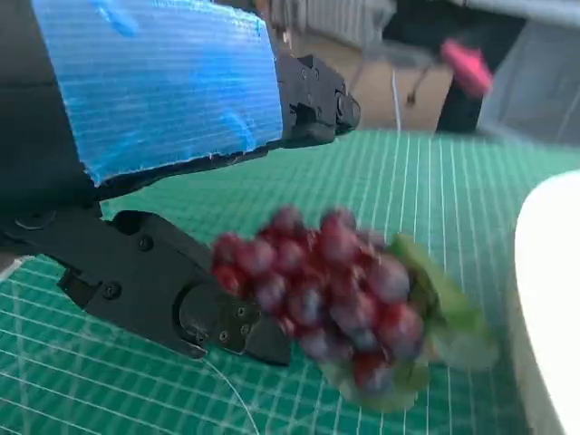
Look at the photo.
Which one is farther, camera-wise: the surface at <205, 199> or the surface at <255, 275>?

the surface at <205, 199>

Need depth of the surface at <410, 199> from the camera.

31.0 cm

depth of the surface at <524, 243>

17.1 cm

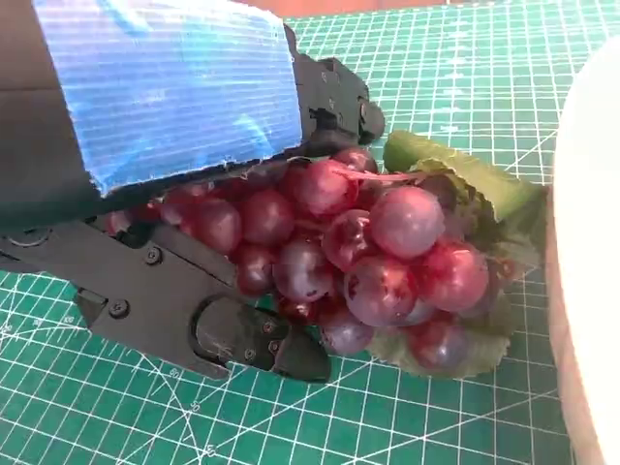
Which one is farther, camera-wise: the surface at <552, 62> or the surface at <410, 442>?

the surface at <552, 62>

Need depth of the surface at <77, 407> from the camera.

15.3 cm

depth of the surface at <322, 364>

13.1 cm

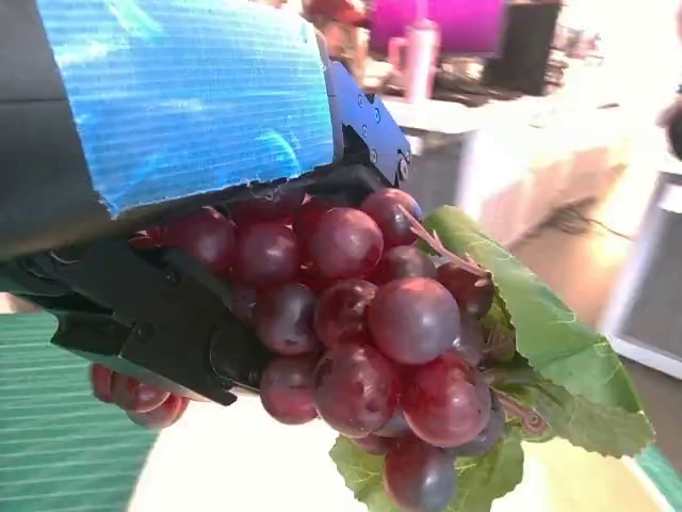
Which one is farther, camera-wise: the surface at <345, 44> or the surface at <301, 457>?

the surface at <345, 44>

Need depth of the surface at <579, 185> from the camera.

262.6 cm

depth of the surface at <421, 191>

184.2 cm

